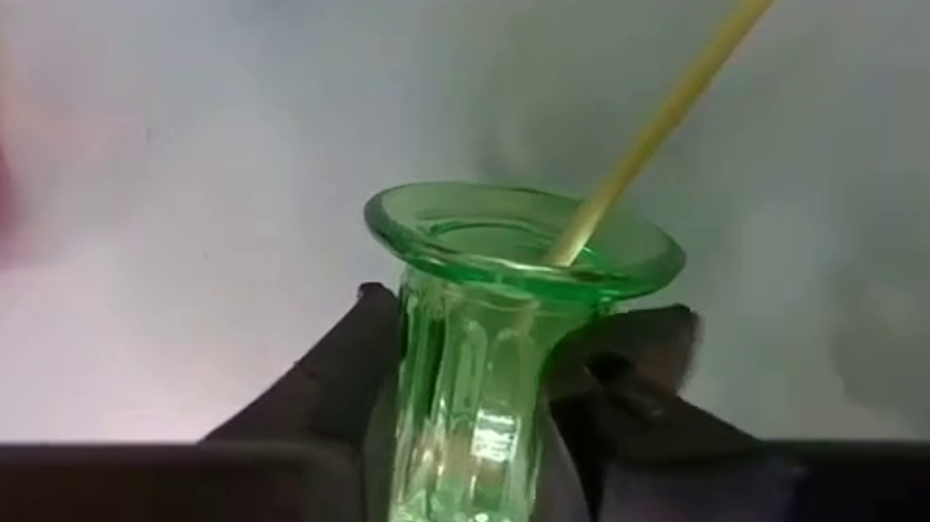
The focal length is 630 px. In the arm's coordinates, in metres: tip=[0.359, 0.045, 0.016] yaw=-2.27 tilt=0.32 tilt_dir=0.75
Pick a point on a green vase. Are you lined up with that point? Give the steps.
Green vase: pixel (494, 304)
Going straight down, the gripper lands at: (444, 312)
Gap right in the picture ~ 0.012 m
Gap up in the picture ~ 0.012 m
Picture right, in the arm's axes = (cos(yaw), sin(yaw)) = (cos(-2.27), sin(-2.27)) = (-0.644, -0.765)
Picture up, in the arm's axes = (-sin(yaw), cos(yaw)) = (0.765, -0.644)
Move = gap right * picture right + gap up * picture up = 0.012 * (-0.644, -0.765) + 0.012 * (0.765, -0.644) = (0.001, -0.017) m
Target = tip + move = (0.359, 0.045) + (0.001, -0.017) = (0.360, 0.028) m
Length of the move = sqrt(0.001**2 + (-0.017)**2) = 0.017 m
Lined up (within 0.02 m)? 0.017 < 0.02, so yes
